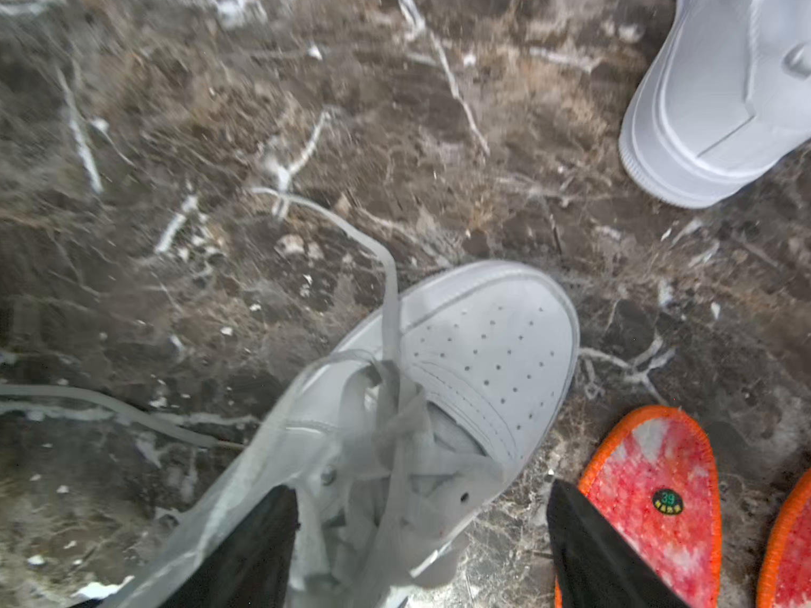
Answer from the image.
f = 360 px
Which way, and how far, should the hand shift sideways to be centered on the shoe near 784,47? A rough figure will do. Say it as you would aloud.
Fourteen centimetres to the right.
vertical distance from gripper axis to the shoe near 784,47 (end-effector frame)? A rough figure will do. Say it as you would aloud.
Eleven centimetres up.
Please estimate how far the shoe near 784,47 lies ahead of the gripper tips along its pointing axis. A rough figure will do. Say it as you would aloud.
Ten centimetres.
